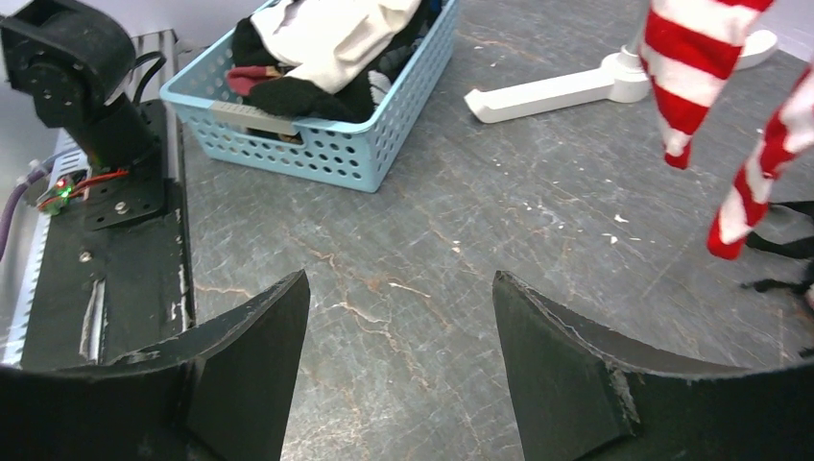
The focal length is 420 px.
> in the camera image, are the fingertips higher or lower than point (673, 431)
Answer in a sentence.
In the camera image, the fingertips appear higher than point (673, 431).
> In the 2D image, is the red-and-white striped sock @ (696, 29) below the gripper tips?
No.
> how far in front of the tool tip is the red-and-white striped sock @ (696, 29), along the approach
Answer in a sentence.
Ignoring sideways offset, the red-and-white striped sock @ (696, 29) is ahead of the fingertips along the gripper's axis by 12cm.
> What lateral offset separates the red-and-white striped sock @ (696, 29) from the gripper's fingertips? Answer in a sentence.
Centering the tool tip on the red-and-white striped sock @ (696, 29) calls for a sideways translation of 14cm right.
